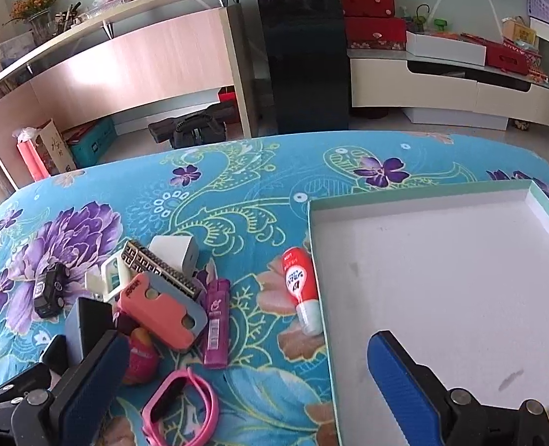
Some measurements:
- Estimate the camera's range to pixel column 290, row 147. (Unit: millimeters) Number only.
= 399
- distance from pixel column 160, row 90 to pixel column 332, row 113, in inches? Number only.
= 32.6
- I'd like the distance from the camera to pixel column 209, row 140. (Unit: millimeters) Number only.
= 1274
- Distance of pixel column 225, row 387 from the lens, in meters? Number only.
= 0.191
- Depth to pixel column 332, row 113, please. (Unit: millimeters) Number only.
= 1243
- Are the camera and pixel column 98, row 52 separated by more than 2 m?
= No.
